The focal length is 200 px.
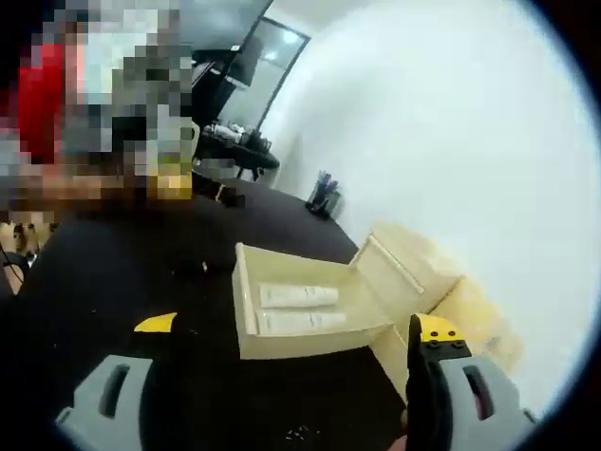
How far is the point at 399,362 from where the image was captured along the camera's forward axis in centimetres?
19.7

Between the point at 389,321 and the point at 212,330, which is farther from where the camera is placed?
the point at 389,321

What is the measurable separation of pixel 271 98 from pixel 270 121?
1.379 ft

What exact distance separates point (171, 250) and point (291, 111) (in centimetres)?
150.4

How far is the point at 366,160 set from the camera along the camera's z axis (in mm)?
636

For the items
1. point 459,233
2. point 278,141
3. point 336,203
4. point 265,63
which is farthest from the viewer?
point 265,63

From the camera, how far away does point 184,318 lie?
16.9 centimetres

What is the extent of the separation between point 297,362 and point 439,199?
44.7cm

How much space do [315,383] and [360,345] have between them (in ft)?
0.305

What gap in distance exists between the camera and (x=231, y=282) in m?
0.252

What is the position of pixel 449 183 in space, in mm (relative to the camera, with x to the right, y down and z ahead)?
(352, -99, 372)

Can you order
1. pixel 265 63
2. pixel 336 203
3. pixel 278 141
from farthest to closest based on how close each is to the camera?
pixel 265 63 > pixel 278 141 > pixel 336 203

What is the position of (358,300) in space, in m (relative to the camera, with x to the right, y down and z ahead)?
(0.092, 0.119, 0.295)

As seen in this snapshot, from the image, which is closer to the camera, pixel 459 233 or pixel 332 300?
pixel 332 300

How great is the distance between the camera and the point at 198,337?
0.160 metres

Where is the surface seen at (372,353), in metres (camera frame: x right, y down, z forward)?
(0.106, 0.187, 0.236)

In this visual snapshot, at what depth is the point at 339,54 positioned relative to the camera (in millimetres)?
967

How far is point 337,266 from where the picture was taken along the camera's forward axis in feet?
1.014

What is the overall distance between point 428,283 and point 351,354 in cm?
13.7

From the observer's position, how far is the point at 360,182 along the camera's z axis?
0.644m

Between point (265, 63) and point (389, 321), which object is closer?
point (389, 321)

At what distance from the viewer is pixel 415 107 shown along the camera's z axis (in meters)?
0.476

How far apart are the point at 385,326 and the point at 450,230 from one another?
0.286 m
